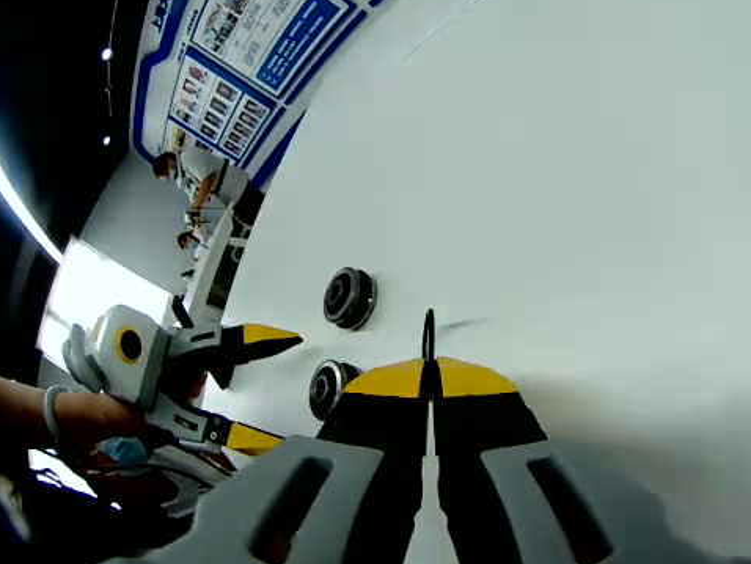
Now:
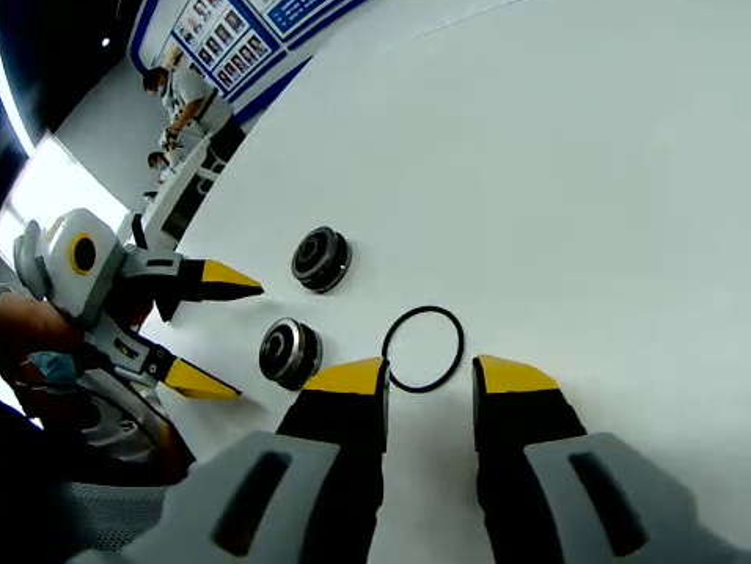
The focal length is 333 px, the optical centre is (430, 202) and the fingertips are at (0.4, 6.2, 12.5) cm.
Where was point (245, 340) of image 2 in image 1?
[294, 390]
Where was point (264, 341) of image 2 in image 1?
[311, 387]
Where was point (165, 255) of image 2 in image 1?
[206, 328]
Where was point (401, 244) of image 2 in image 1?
[418, 266]
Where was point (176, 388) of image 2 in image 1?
[240, 450]
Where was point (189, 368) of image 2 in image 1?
[247, 429]
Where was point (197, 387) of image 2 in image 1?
[258, 445]
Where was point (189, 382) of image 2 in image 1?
[250, 442]
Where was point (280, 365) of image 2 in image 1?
[328, 405]
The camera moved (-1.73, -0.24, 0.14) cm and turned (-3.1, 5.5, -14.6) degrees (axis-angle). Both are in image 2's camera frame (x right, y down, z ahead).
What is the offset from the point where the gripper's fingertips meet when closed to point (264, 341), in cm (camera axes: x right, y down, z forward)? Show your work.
Same point in image 1: (311, 387)
Lens distortion: too large to triangulate
Estimated depth ≈ 17.5 cm
Right of the camera ≈ -10.3 cm
Down from the camera ≈ 8.6 cm
From the fingertips = (right, down, depth) − fingertips = (-10.3, 8.6, 17.5) − (0.4, 6.2, 12.5) = (-10.7, 2.4, 5.0) cm
If I closed now, would that point be between the fingertips? no
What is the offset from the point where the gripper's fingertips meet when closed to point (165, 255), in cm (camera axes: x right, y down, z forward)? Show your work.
Same point in image 1: (206, 328)
Lens distortion: too large to triangulate
Estimated depth ≈ 20.1 cm
Right of the camera ≈ -21.1 cm
Down from the camera ≈ 4.2 cm
From the fingertips = (right, down, depth) − fingertips = (-21.1, 4.2, 20.1) − (0.4, 6.2, 12.5) = (-21.5, -2.0, 7.6) cm
If I closed now, would that point be between the fingertips? no
